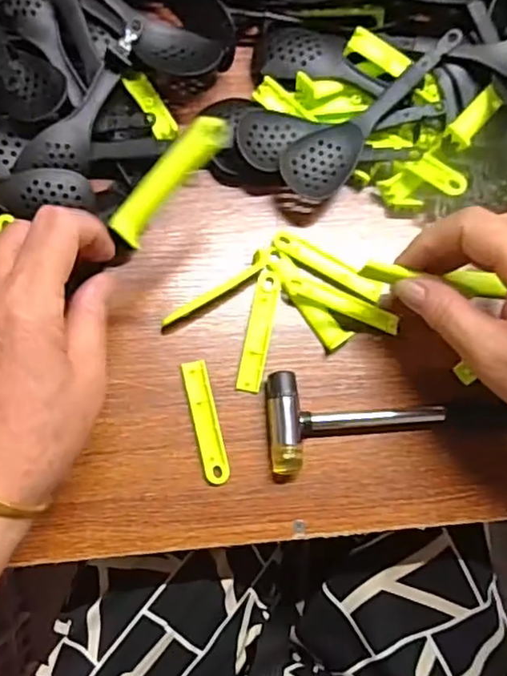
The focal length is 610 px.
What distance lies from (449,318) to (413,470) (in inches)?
4.04

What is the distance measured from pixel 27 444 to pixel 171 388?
13.0cm

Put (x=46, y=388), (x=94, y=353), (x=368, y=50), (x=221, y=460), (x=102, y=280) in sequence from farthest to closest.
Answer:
(x=368, y=50), (x=221, y=460), (x=102, y=280), (x=94, y=353), (x=46, y=388)

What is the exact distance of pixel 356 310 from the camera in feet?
1.294

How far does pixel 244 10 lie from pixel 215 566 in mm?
372

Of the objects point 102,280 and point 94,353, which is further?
point 102,280

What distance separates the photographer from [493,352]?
1.039 ft

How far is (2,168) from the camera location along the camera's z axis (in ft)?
1.249

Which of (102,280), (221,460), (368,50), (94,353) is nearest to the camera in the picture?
(94,353)

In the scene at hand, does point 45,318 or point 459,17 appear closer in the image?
point 45,318

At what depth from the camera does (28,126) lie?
388 millimetres

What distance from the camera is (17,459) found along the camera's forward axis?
0.825 ft

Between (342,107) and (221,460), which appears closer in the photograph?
(221,460)

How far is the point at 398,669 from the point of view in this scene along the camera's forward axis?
1.360 ft

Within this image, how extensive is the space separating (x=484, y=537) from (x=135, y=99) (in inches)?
15.65

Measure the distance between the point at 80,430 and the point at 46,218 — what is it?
0.316 feet

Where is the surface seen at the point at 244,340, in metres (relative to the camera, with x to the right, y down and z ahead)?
(-0.006, 0.004, 0.383)

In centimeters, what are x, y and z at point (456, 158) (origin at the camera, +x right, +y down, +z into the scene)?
(12.5, -10.7, 40.9)

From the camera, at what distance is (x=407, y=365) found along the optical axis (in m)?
0.394

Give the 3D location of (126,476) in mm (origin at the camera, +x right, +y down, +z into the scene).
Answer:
(-78, 85, 357)

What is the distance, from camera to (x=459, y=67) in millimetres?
420

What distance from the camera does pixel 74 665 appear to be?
40.0 centimetres

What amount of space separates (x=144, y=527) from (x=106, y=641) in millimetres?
114
